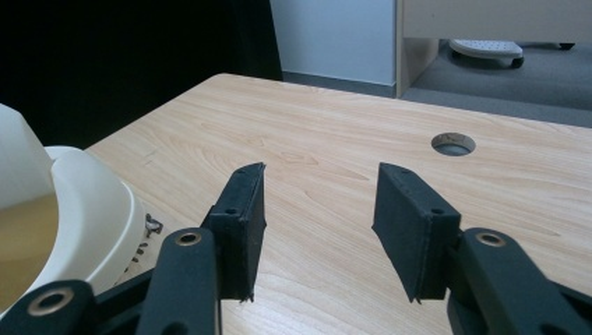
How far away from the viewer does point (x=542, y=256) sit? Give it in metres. Around 0.247 m.
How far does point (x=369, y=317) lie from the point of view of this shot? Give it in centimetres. It's 23.8 cm away.
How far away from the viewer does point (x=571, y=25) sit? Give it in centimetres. Point (x=571, y=25) sits about 104.1 cm away.
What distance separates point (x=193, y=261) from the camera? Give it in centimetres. About 6.1 cm.
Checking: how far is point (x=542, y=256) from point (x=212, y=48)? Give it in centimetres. Around 162.5 cm, point to point.
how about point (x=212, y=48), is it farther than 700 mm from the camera Yes.
